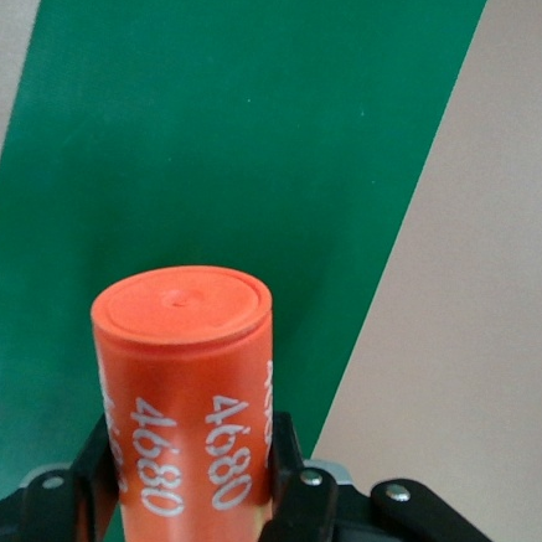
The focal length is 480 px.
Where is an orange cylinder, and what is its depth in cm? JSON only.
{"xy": [182, 334], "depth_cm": 10.7}
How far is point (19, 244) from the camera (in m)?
0.165
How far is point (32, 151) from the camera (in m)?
0.160
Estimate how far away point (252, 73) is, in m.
0.168
